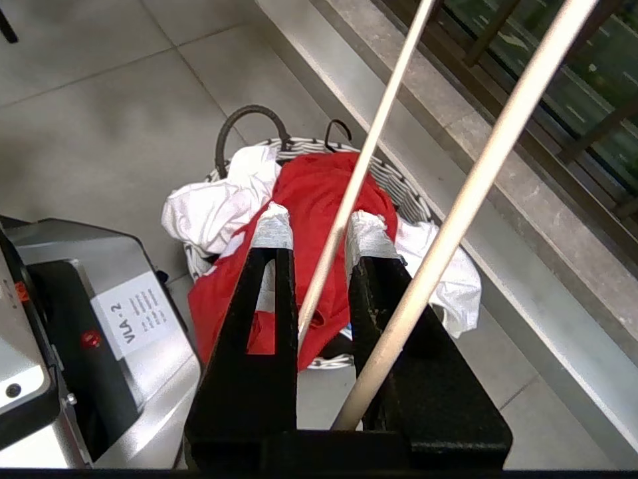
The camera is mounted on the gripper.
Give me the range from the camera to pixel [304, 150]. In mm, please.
Roughly 749 mm from the viewpoint.

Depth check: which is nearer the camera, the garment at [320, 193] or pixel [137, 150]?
Going with the garment at [320, 193].

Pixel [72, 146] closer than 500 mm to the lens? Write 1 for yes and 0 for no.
0

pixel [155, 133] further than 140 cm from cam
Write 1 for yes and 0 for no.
0

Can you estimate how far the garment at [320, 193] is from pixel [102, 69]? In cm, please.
Roughly 87.9 cm.

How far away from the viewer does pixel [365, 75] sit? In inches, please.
That's 41.7 in.

